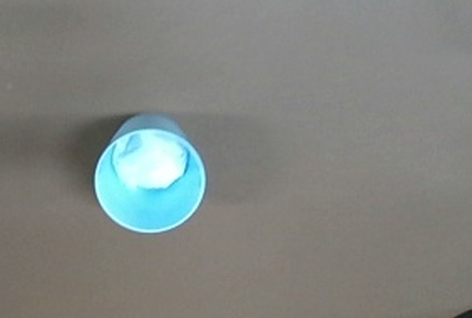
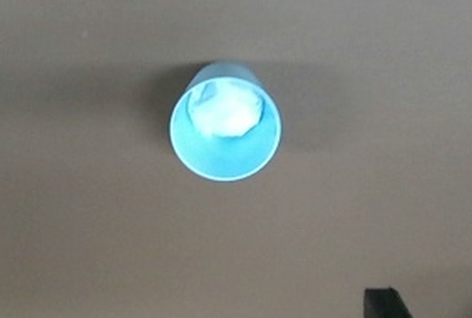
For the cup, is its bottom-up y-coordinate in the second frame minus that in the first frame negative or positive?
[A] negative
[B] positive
[B]
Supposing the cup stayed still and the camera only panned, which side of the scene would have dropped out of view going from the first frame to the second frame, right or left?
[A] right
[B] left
[A]
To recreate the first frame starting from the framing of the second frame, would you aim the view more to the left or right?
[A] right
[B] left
[A]
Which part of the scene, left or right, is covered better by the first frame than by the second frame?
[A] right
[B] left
[A]
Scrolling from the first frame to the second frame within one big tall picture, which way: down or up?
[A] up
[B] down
[B]
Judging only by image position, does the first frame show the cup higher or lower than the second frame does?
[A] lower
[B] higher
[A]
